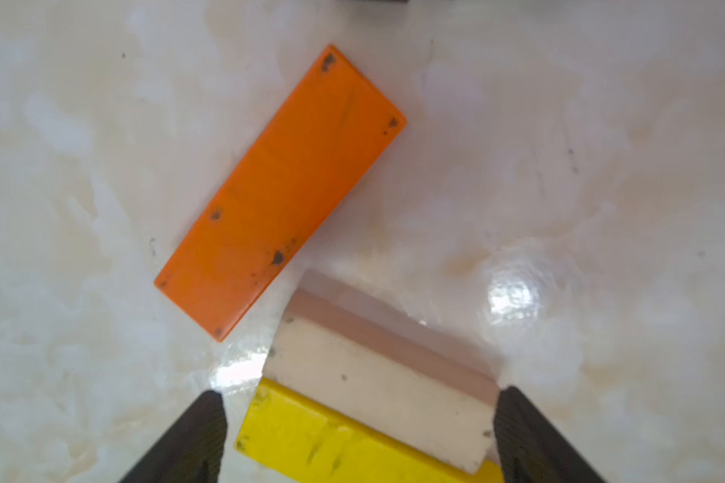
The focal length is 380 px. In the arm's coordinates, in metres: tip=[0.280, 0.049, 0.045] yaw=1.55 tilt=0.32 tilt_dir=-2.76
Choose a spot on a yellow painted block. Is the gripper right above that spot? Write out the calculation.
Yellow painted block: pixel (360, 464)
Where the gripper would land: (364, 361)
Gap right in the picture ≈ 0.000 m
Gap up in the picture ≈ -0.034 m
Picture right, in the arm's axes = (cos(yaw), sin(yaw)) = (cos(1.55), sin(1.55)) = (0.021, 1.000)
Picture up, in the arm's axes = (-sin(yaw), cos(yaw)) = (-1.000, 0.021)
Move = gap right × picture right + gap up × picture up = 0.000 × (0.021, 1.000) + (-0.034) × (-1.000, 0.021) = (0.034, -0.001) m
New position = tip + move = (0.280, 0.049) + (0.034, -0.001) = (0.314, 0.048) m
Distance to move = √(0.034² + (-0.001)²) = 0.034 m
Lined up (within 0.02 m)? 0.034 ≥ 0.02, so no
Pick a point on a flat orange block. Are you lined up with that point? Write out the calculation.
Flat orange block: pixel (281, 192)
Where the gripper would land: (364, 361)
Gap right in the picture ≈ -0.025 m
Gap up in the picture ≈ 0.048 m
Picture right, in the arm's axes = (cos(yaw), sin(yaw)) = (cos(1.55), sin(1.55)) = (0.021, 1.000)
Picture up, in the arm's axes = (-sin(yaw), cos(yaw)) = (-1.000, 0.021)
Move = gap right × picture right + gap up × picture up = -0.025 × (0.021, 1.000) + 0.048 × (-1.000, 0.021) = (-0.049, -0.024) m
New position = tip + move = (0.280, 0.049) + (-0.049, -0.024) = (0.231, 0.025) m
Distance to move = √((-0.049)² + (-0.024)²) = 0.055 m
Lined up (within 0.02 m)? 0.055 ≥ 0.02, so no
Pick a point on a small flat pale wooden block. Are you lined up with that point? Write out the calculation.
Small flat pale wooden block: pixel (381, 392)
Where the gripper would land: (364, 361)
Gap right in the picture ≈ 0.005 m
Gap up in the picture ≈ -0.010 m
Picture right, in the arm's axes = (cos(yaw), sin(yaw)) = (cos(1.55), sin(1.55)) = (0.021, 1.000)
Picture up, in the arm's axes = (-sin(yaw), cos(yaw)) = (-1.000, 0.021)
Move = gap right × picture right + gap up × picture up = 0.005 × (0.021, 1.000) + (-0.010) × (-1.000, 0.021) = (0.010, 0.005) m
New position = tip + move = (0.280, 0.049) + (0.010, 0.005) = (0.290, 0.054) m
Distance to move = √(0.010² + 0.005²) = 0.011 m
Lined up (within 0.02 m)? 0.011 < 0.02, so yes
